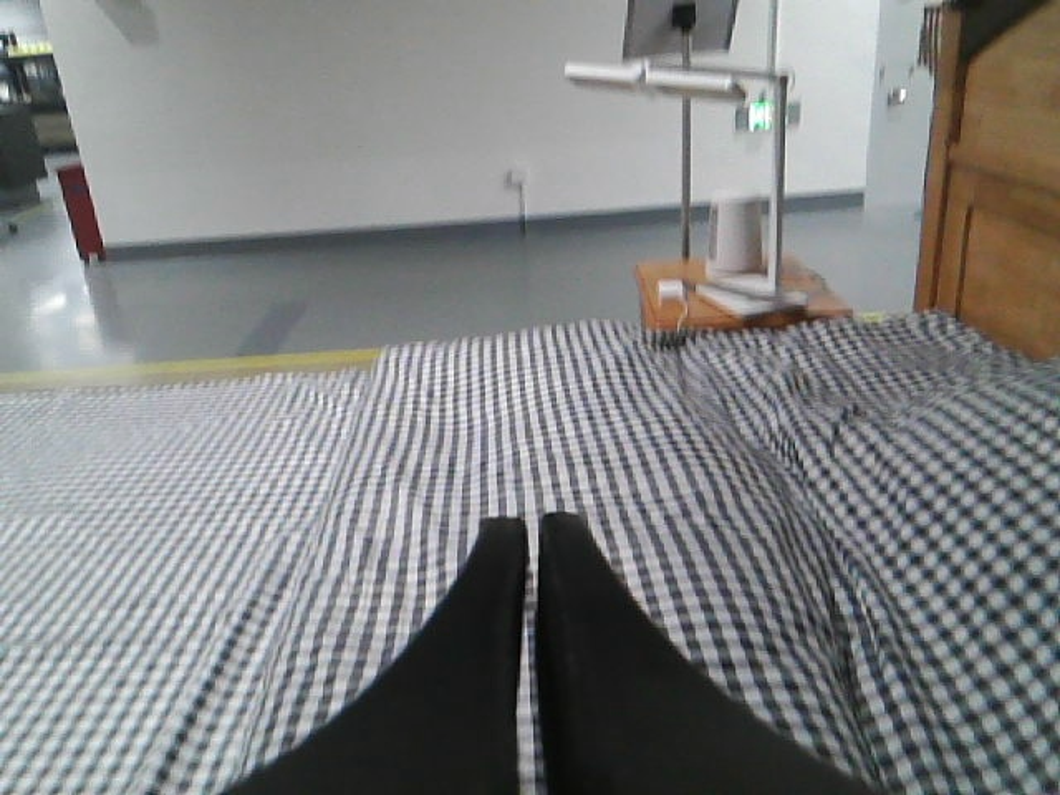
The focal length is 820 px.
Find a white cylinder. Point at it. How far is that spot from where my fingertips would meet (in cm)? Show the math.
Where the fingertips would meet: at (527, 575), depth ≈ 12.0 cm
White cylinder: at (734, 231), depth ≈ 183.2 cm
Ahead = object depth - fingertip depth = 183.2 - 12.0 = 171.2 cm
Right of the fingertips ≈ 46.2 cm
Down from the fingertips ≈ -34.3 cm
Distance = √(ahead² + right² + down²) = √(171.2² + 46.2² + (-34.3)²) = 180.6 cm
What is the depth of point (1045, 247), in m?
1.152
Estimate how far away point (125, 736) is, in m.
0.723
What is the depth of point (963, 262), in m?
1.371
